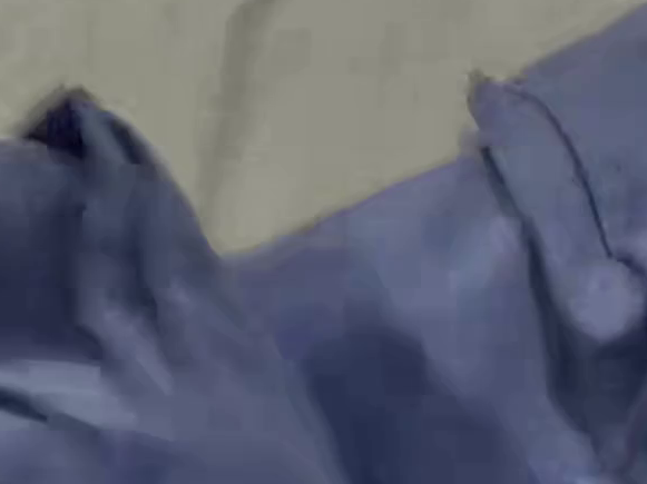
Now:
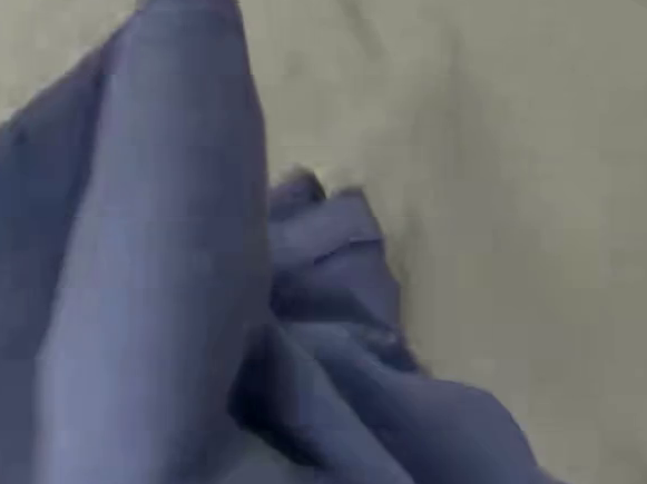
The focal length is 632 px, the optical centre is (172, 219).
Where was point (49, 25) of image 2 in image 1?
out of view
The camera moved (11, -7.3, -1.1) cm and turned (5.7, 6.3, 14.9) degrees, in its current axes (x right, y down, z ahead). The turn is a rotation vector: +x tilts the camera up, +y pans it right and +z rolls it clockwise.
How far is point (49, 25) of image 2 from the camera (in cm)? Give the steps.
Same point in image 1: out of view, so can't triangulate
Estimated depth: about 32.0 cm
